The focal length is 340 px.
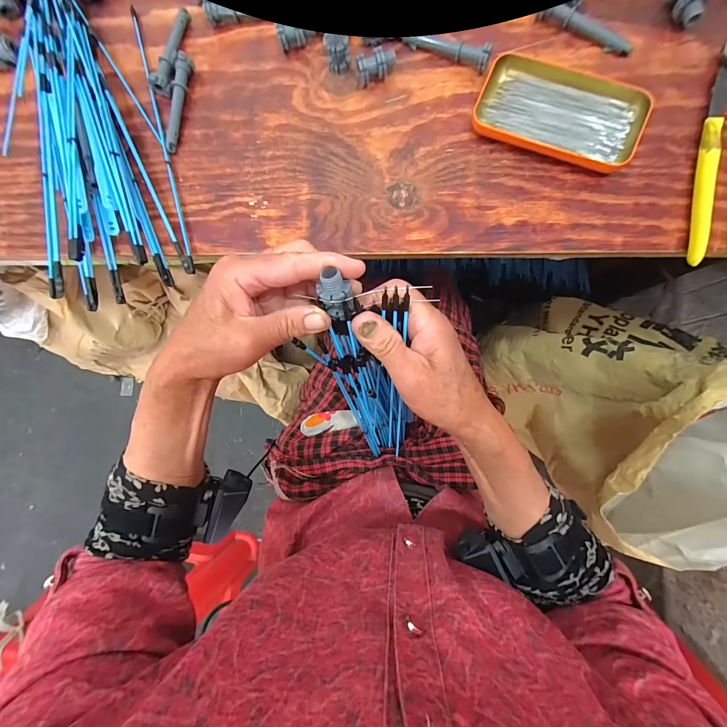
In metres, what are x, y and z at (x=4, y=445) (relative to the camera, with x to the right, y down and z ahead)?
(-1.280, 0.291, 1.224)

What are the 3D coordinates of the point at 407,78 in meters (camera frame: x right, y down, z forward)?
(0.045, -0.289, 0.349)

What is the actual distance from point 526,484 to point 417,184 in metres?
0.288

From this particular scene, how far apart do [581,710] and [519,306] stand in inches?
35.69

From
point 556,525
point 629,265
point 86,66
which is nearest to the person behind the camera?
point 556,525

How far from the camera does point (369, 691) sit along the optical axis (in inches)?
6.91

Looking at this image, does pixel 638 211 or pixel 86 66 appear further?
pixel 86 66

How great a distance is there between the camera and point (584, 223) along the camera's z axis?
0.320 metres

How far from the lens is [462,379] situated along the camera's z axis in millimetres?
241

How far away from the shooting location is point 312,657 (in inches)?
7.86

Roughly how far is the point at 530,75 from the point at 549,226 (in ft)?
0.491

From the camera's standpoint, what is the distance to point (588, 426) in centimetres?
70.6

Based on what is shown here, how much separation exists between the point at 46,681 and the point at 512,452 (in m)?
0.311

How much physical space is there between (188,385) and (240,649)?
169mm

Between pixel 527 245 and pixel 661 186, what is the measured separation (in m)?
0.133

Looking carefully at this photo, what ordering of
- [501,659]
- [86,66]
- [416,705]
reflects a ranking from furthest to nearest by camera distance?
[86,66], [501,659], [416,705]

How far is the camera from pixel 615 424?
0.650 metres

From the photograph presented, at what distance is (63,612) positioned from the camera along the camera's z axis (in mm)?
225

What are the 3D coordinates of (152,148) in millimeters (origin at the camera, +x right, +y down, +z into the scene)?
(-227, -231, 369)

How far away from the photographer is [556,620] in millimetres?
278

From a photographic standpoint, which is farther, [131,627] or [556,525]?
[556,525]

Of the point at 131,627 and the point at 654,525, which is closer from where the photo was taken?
the point at 131,627

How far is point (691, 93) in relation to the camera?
0.322 meters
